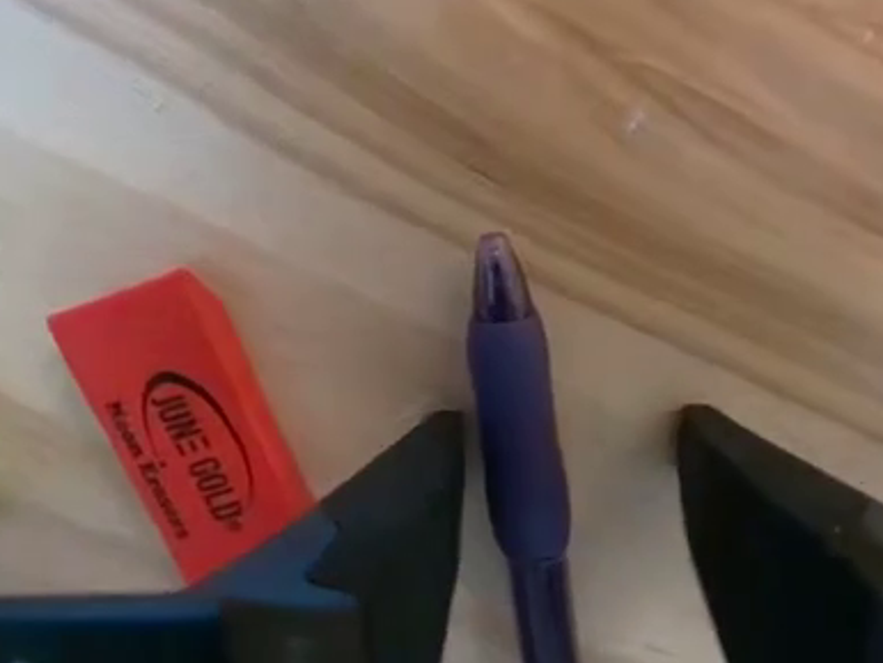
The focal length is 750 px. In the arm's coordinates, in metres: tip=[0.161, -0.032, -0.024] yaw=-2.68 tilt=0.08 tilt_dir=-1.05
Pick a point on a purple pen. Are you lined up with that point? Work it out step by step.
Purple pen: at (521, 473)
Spot straight below the gripper: (579, 438)
Gap right in the picture ≈ -0.009 m
Gap up in the picture ≈ 0.002 m
Picture right, in the arm's axes = (cos(yaw), sin(yaw)) = (cos(-2.68), sin(-2.68)) = (-0.895, -0.445)
Picture up, in the arm's axes = (-sin(yaw), cos(yaw)) = (0.445, -0.895)
Move = gap right × picture right + gap up × picture up = -0.009 × (-0.895, -0.445) + 0.002 × (0.445, -0.895) = (0.009, 0.002) m
New position = tip + move = (0.161, -0.032) + (0.009, 0.002) = (0.170, -0.030) m
Length of the move = √(0.009² + 0.002²) = 0.009 m
Lined up (within 0.02 m)? 0.009 < 0.02, so yes
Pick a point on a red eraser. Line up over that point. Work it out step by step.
Red eraser: at (184, 423)
Spot straight below the gripper: (579, 438)
Gap right in the picture ≈ -0.051 m
Gap up in the picture ≈ 0.009 m
Picture right, in the arm's axes = (cos(yaw), sin(yaw)) = (cos(-2.68), sin(-2.68)) = (-0.895, -0.445)
Picture up, in the arm's axes = (-sin(yaw), cos(yaw)) = (0.445, -0.895)
Move = gap right × picture right + gap up × picture up = -0.051 × (-0.895, -0.445) + 0.009 × (0.445, -0.895) = (0.050, 0.015) m
New position = tip + move = (0.161, -0.032) + (0.050, 0.015) = (0.211, -0.017) m
Length of the move = √(0.050² + 0.015²) = 0.052 m
Lined up to begin with (within 0.02 m)? 0.052 ≥ 0.02, so no
